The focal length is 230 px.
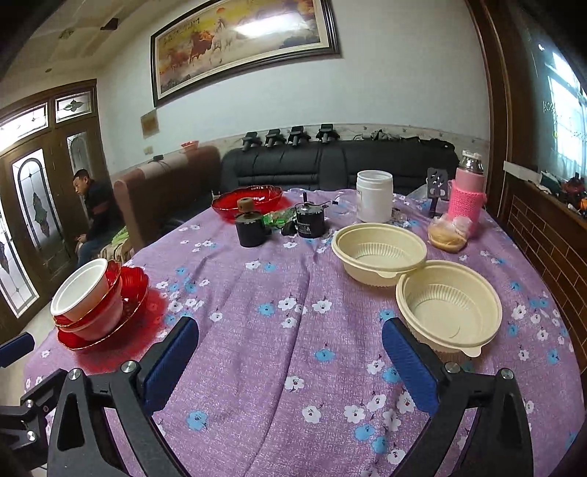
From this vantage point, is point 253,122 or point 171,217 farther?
point 253,122

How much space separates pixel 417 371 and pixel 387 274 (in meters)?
0.203

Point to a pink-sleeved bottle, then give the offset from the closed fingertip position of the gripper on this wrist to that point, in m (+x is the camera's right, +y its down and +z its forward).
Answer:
(467, 198), offset (0.358, -0.147, 0.212)

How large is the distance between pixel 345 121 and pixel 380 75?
47.8cm

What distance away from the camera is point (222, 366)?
0.225m

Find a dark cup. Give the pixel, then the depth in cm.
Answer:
(251, 229), 44.1 cm

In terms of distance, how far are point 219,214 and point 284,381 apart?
21.17 inches

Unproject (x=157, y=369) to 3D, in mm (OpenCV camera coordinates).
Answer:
(-48, 42, 64)

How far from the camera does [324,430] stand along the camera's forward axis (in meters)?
0.155

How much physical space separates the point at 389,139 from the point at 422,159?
0.912ft

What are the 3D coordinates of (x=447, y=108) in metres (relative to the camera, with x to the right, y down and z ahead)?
(1.164, -1.074, 1.103)

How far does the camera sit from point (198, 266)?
400 millimetres

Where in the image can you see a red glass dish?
[227, 204]

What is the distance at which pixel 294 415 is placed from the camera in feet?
0.567

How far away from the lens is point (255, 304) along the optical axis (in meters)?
0.314

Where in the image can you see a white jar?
(374, 202)

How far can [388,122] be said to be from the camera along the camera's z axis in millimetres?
1332

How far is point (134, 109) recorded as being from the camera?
1820mm

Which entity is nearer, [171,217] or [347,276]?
[347,276]

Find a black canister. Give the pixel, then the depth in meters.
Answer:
(310, 222), 0.447 meters

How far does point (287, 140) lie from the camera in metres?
1.584

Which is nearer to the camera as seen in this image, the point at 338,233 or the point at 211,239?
the point at 338,233
